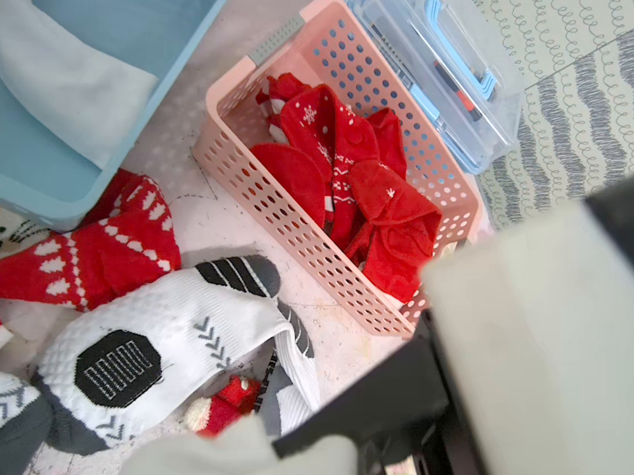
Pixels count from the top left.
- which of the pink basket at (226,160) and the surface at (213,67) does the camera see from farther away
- The surface at (213,67), I'd say.
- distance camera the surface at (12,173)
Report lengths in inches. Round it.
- Around 11 in.
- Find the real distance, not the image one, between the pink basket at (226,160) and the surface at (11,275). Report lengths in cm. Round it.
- About 16 cm, straight-line.
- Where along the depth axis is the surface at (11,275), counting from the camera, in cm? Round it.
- It's roughly 26 cm from the lens.
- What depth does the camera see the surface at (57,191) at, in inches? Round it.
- Looks like 12 in.
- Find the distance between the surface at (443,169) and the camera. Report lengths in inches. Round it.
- The depth is 18 in.
